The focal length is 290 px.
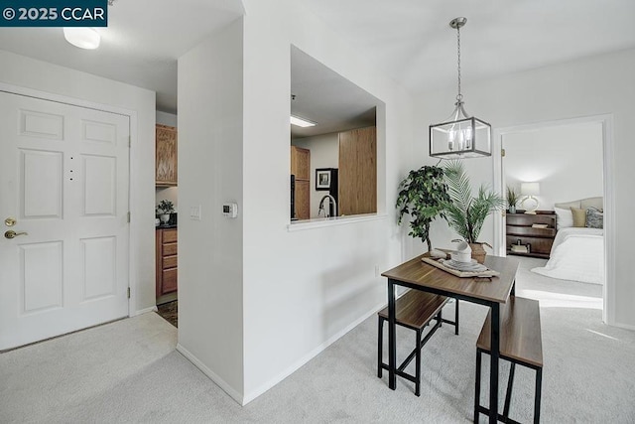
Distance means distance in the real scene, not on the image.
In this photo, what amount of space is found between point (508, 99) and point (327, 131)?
259 centimetres

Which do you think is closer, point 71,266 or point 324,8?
point 324,8

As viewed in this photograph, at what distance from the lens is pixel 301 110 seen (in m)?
3.66

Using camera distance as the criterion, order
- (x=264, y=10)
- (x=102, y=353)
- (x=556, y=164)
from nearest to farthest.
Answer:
1. (x=264, y=10)
2. (x=102, y=353)
3. (x=556, y=164)

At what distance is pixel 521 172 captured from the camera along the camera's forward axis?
6.35m

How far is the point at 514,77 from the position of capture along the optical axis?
10.4 feet

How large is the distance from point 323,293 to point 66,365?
197cm

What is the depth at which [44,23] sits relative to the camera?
186 centimetres

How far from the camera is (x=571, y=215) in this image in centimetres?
544

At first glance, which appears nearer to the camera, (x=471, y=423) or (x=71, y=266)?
(x=471, y=423)

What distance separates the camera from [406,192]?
3.38 m

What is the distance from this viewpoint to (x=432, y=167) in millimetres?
3383

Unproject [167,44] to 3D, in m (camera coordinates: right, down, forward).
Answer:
(-1.08, -1.21, 2.06)

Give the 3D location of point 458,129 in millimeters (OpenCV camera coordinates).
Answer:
(1003, -584, 2025)

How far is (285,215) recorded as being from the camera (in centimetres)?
200

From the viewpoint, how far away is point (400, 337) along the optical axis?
2.52 metres

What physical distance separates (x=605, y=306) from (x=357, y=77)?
130 inches

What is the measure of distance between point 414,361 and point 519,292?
7.87 feet

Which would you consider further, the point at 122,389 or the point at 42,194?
the point at 42,194

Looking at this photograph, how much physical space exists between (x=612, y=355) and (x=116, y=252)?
444 centimetres

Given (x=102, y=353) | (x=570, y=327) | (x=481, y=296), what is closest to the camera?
(x=481, y=296)

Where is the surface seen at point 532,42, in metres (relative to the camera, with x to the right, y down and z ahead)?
(1.94, -1.53, 2.57)

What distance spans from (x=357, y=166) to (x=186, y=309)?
98.6 inches
